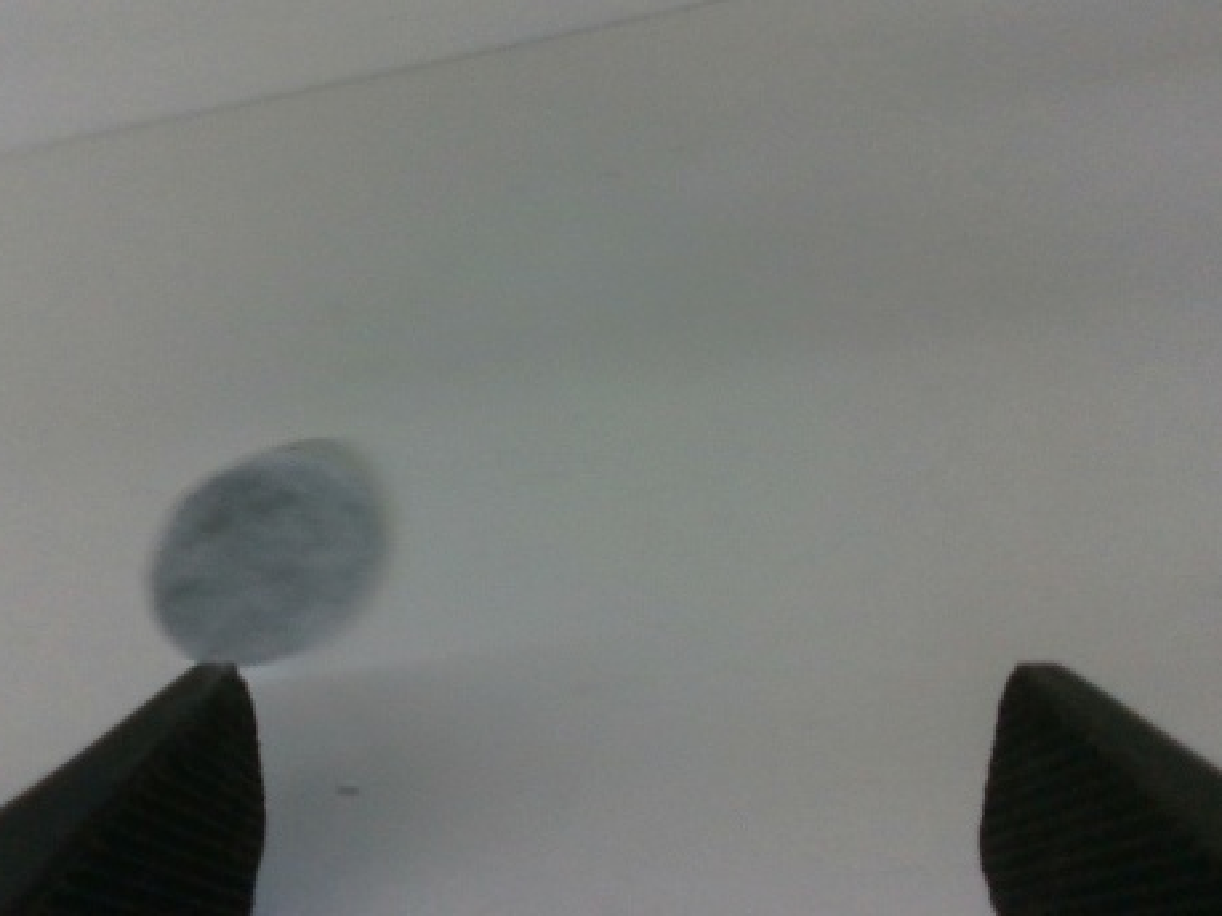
* **the cup mat @ (264, 549) z distance from camera:** 455 mm
* **estimated width of the cup mat @ (264, 549):** 97 mm
